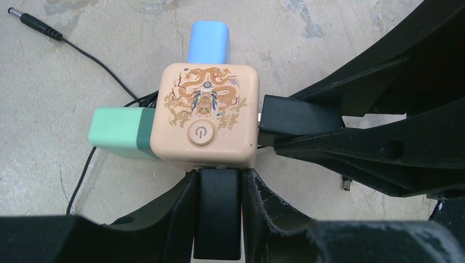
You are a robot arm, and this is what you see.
Check whether the black plug at [28, 19] sits less than 40 centimetres away from the jaw tips. Yep.
What is the Euclidean distance from the gripper fingertips to the beige socket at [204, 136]? Round it. Answer in a sentence. The separation between the fingertips and the beige socket measures 4 centimetres.
